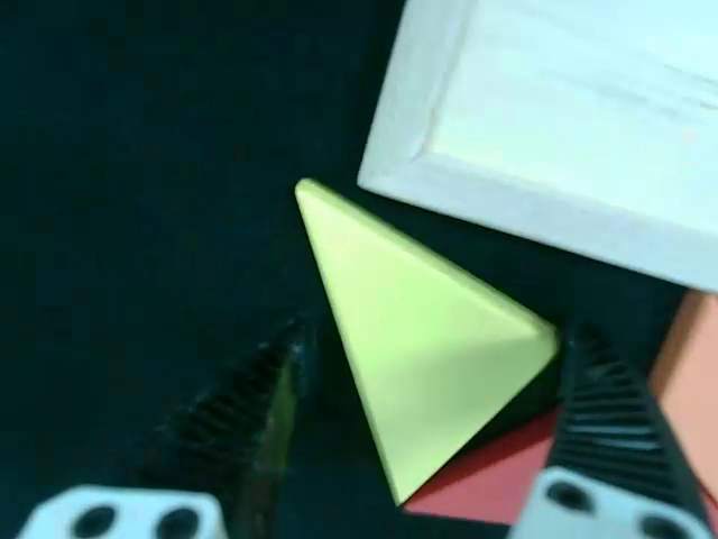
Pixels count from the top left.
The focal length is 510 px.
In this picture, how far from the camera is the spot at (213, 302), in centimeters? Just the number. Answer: 13.2
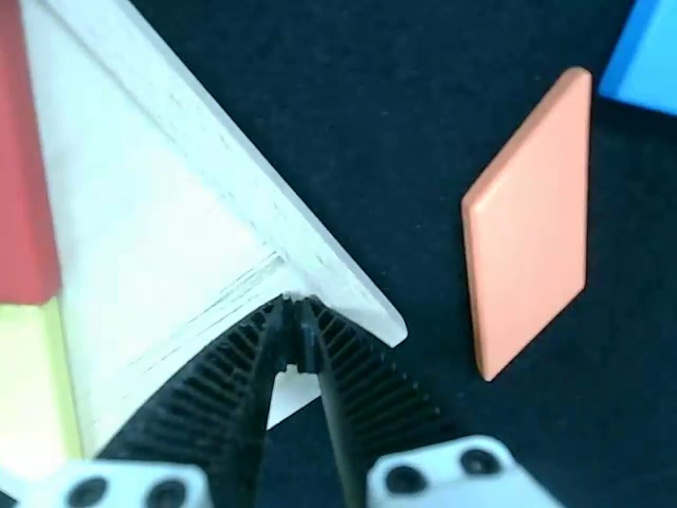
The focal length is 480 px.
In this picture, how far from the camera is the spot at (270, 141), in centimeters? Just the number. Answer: 10.8
